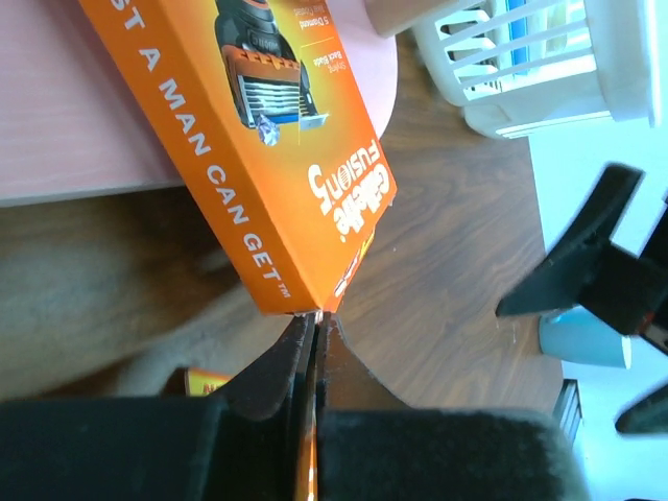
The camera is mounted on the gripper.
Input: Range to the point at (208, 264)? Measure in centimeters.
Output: 17.7 centimeters.
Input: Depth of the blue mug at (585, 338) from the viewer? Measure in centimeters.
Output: 54.9 centimeters.
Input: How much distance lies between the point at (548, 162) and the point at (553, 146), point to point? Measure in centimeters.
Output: 2.6 centimeters.
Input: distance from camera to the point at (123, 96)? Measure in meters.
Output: 0.123 meters.
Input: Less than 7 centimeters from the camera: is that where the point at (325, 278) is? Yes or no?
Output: No.
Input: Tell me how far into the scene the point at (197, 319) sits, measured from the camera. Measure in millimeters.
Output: 171 millimeters.
